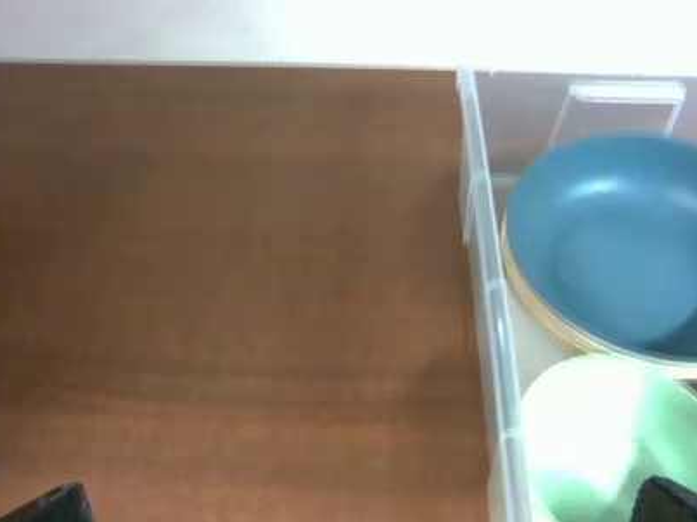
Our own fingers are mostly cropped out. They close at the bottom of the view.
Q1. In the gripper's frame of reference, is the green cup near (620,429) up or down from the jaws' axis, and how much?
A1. down: 15.4 centimeters

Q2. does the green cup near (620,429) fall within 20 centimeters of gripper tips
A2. no

